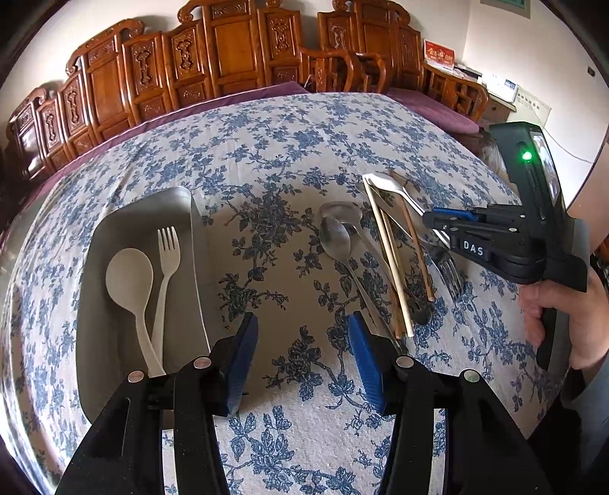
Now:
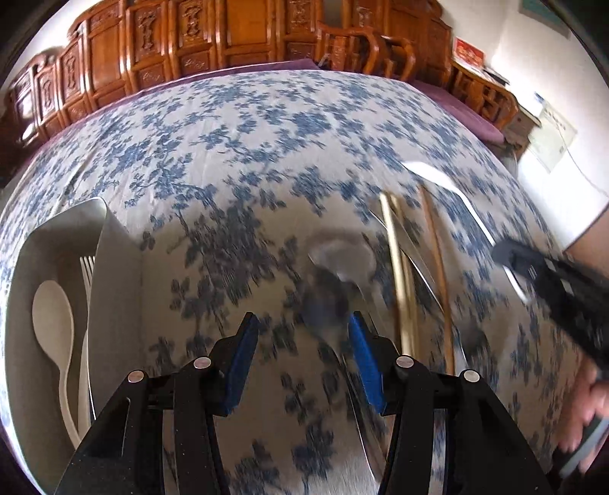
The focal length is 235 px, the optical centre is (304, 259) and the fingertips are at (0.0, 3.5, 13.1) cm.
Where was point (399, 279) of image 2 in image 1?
[381, 228]
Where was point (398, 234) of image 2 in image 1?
[377, 201]
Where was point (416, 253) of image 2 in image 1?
[391, 210]
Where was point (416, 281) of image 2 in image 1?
[394, 227]
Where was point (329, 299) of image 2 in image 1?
[338, 238]
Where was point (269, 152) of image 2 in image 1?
[283, 160]
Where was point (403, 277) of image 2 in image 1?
[383, 226]
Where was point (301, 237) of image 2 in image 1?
[314, 208]
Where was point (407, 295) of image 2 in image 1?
[388, 236]
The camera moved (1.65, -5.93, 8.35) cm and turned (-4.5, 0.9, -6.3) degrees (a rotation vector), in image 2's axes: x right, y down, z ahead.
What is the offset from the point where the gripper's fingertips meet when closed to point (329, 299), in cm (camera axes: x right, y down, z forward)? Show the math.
In image 1: (338, 238)
Lens distortion: small
Without the rotation = (338, 238) rotated by (4.5, -0.9, 6.3) degrees = (338, 223)
Shift in y = 223 − 299 = -76 px
Pixels from centre = 223 − 259 = -36 px
Depth = (focal length × move down − pixels from centre × move ahead) / shift = (235 × (-5.93) − (-36) × 8.35) / (-76) = (-1393.55 − (-300.6)) / (-76) = -1092.95 / (-76) = 14.4 cm
Right of the camera = (x − centre x) × depth / focal length = (329 − 304) × 14.4 / 235 = 1.5 cm
Down from the camera = (y − centre y) × depth / focal length = (299 − 259) × 14.4 / 235 = 2.5 cm
Offset = (right, down, depth) − fingertips = (1.5, 2.5, 14.4) − (0.0, 3.5, 13.1) = (1.5, -1.0, 1.3) cm
Would the fingertips close on that exact spot? maybe
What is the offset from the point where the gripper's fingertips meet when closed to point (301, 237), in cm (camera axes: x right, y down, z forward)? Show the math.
In image 1: (314, 208)
Lens distortion: small
Without the rotation = (314, 208) rotated by (4.5, -0.9, 6.3) degrees = (317, 190)
Shift in y = 190 − 237 = -47 px
Pixels from centre = 190 − 259 = -69 px
Depth = (focal length × move down − pixels from centre × move ahead) / shift = (235 × (-5.93) − (-69) × 8.35) / (-47) = (-1393.55 − (-576.15)) / (-47) = -817.4 / (-47) = 17.4 cm
Right of the camera = (x − centre x) × depth / focal length = (301 − 304) × 17.4 / 235 = -0.2 cm
Down from the camera = (y − centre y) × depth / focal length = (237 − 259) × 17.4 / 235 = -1.6 cm
Offset = (right, down, depth) − fingertips = (-0.2, -1.6, 17.4) − (0.0, 3.5, 13.1) = (-0.2, -5.1, 4.3) cm
Would the fingertips close on that exact spot? no
